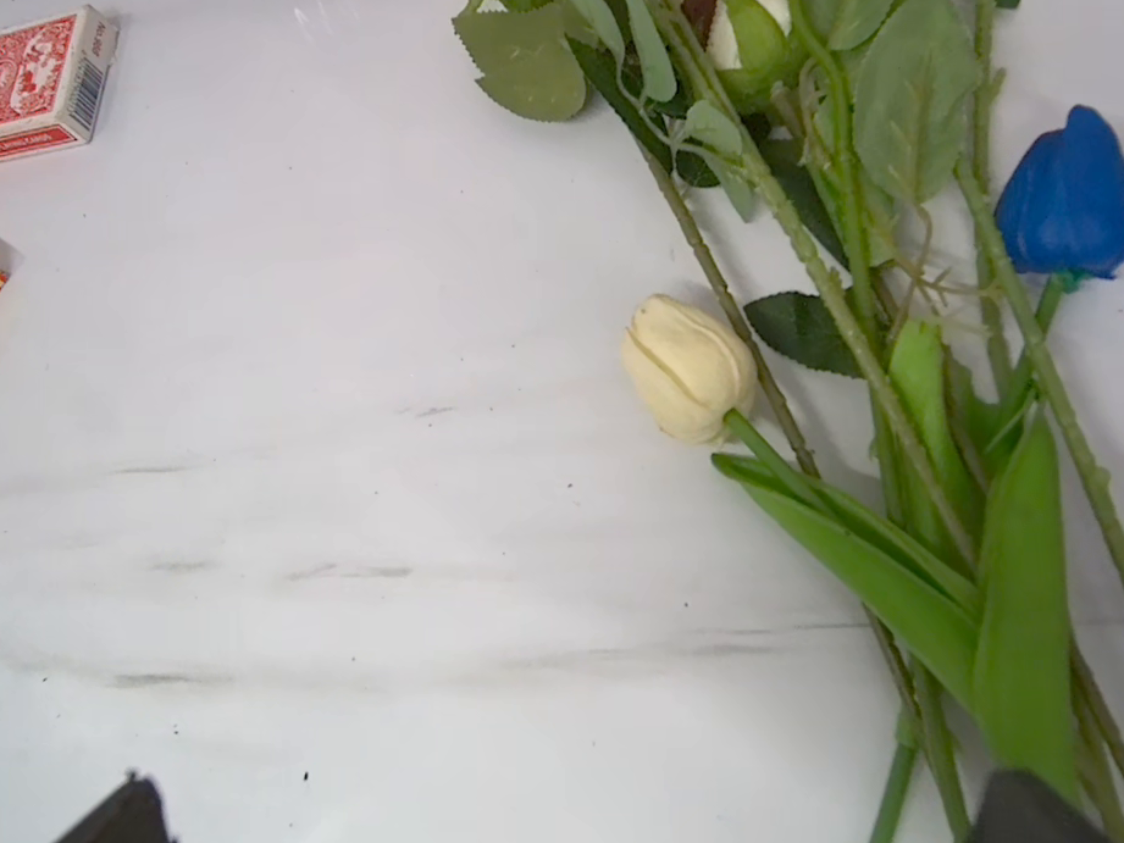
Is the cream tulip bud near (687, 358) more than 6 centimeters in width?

No

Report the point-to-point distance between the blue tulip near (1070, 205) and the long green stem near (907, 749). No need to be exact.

Roughly 14 centimeters

